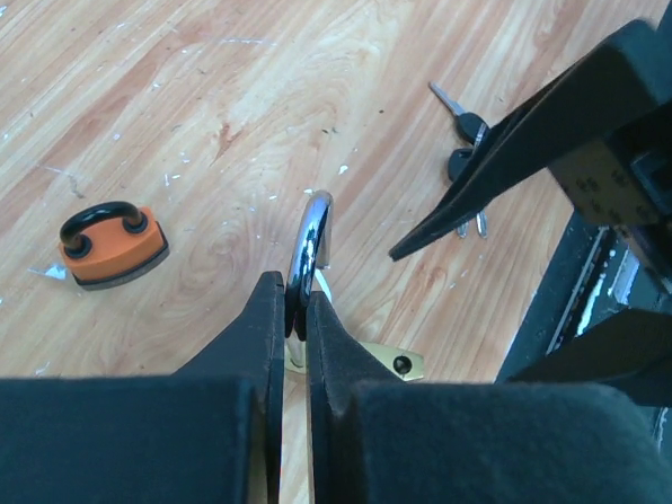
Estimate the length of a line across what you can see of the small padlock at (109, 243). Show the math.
Actual size ≈ 4.2 cm
Edge pixels: (66, 265), (156, 221)
Size in pixels = √((156 - 66)² + (265 - 221)²) = 100 px
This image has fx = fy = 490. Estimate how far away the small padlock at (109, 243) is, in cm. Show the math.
Distance from the camera = focal length · actual size / size in pixels = 490 · 4.2 / 100 = 20.6 cm
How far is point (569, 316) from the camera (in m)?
0.295
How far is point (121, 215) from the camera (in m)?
0.193
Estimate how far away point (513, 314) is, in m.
0.284
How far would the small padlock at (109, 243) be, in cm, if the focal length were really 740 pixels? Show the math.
Distance from the camera = focal length · actual size / size in pixels = 740 · 4.2 / 100 = 31.1 cm
